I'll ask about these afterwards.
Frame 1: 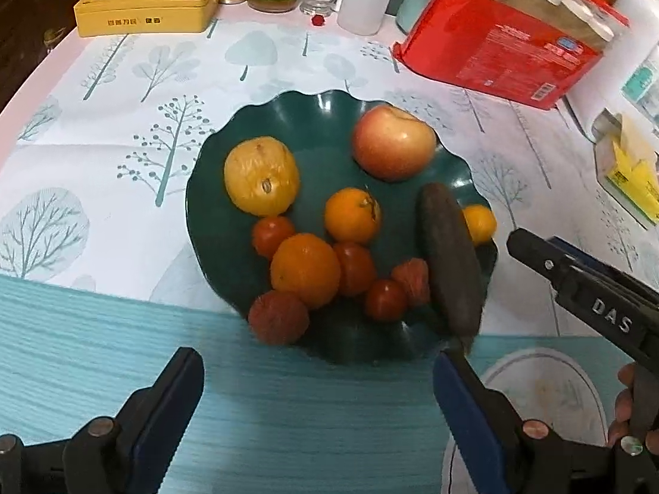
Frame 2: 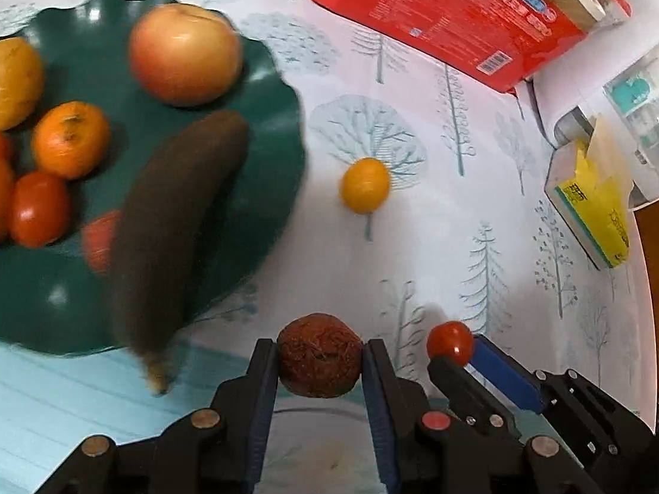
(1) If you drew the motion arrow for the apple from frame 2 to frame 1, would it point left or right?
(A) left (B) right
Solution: B
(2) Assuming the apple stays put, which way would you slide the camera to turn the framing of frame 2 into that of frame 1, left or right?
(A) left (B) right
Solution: A
